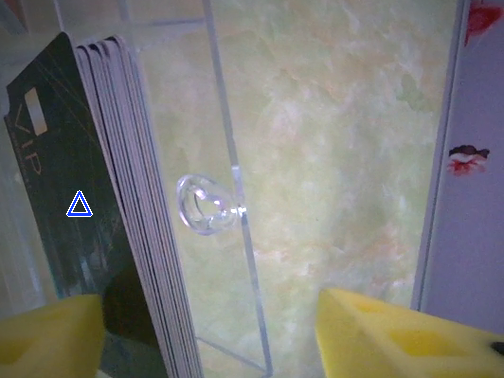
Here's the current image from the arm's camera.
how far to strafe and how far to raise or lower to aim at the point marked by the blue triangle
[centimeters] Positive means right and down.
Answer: -3.1, -2.8
